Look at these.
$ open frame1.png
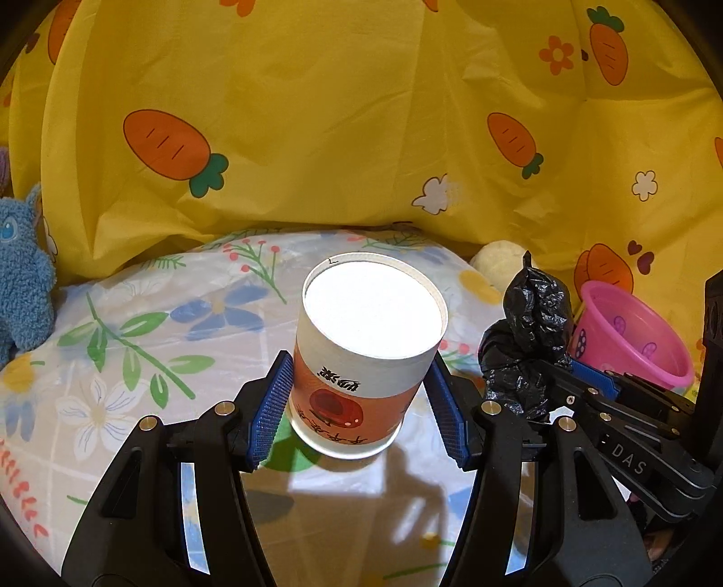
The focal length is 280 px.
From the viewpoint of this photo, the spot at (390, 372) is 0.08 meters away.
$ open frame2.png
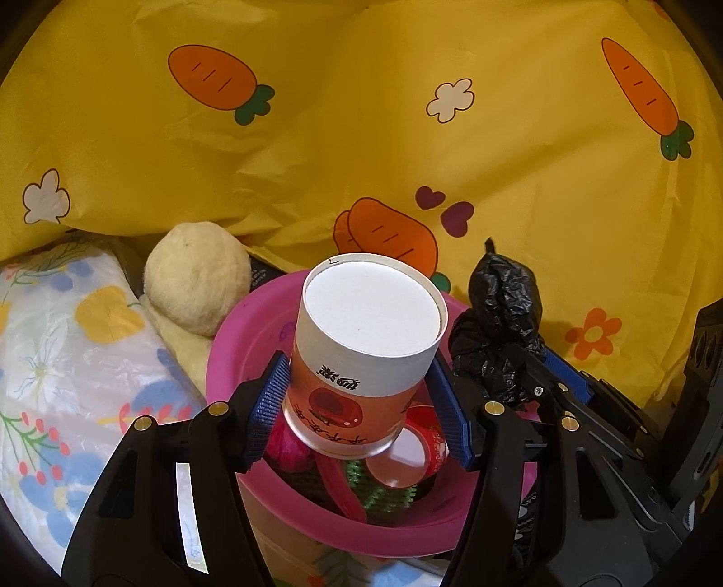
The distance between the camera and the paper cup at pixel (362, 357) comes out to 0.08 meters.
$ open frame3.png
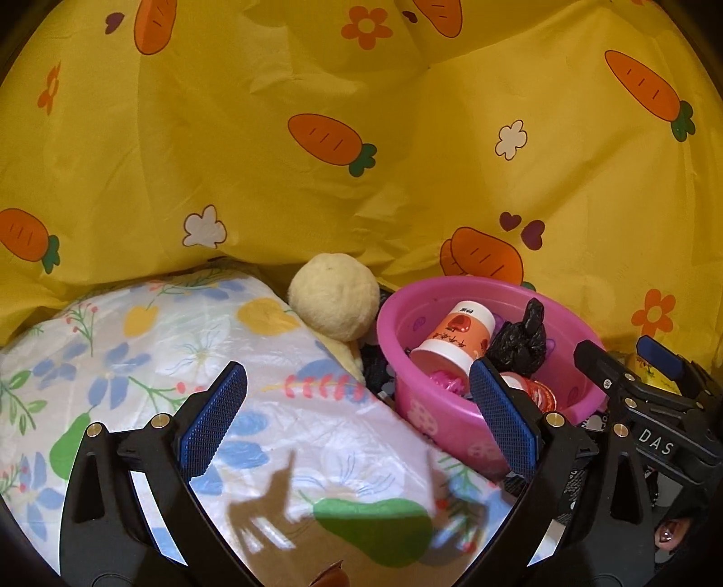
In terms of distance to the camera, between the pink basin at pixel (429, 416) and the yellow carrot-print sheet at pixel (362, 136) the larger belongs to the yellow carrot-print sheet.
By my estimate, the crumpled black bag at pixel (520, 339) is 0.27 meters from the camera.
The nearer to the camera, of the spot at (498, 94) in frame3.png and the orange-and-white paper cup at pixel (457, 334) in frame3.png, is the orange-and-white paper cup at pixel (457, 334) in frame3.png.
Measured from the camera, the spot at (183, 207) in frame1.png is 0.31 meters away.
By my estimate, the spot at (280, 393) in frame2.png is 0.10 meters from the camera.
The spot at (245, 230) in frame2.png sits 0.44 meters from the camera.
